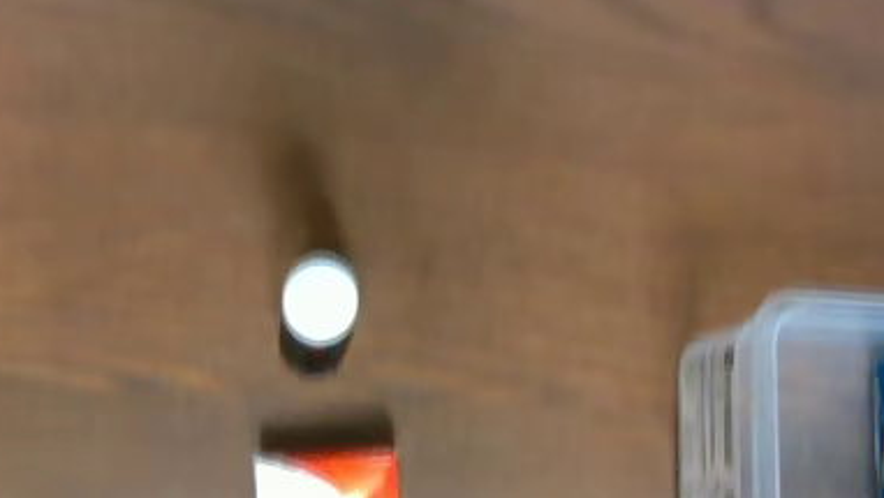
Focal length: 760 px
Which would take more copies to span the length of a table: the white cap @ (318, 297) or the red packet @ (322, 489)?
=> The white cap.
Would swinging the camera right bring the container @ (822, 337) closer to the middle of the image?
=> Yes.
